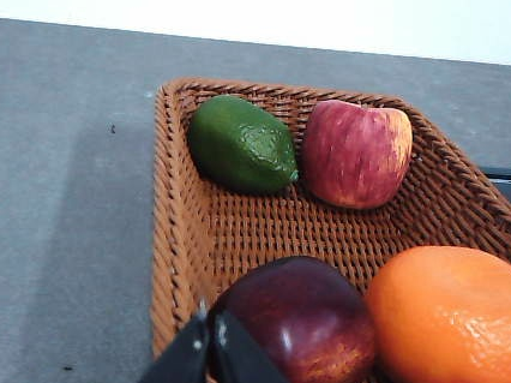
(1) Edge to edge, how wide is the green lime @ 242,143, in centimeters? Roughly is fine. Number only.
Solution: 6
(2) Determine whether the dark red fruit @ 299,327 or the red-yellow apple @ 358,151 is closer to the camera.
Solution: dark red fruit
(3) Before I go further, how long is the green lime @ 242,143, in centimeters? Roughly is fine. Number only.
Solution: 8
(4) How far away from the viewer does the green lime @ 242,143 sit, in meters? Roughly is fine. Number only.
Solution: 0.35
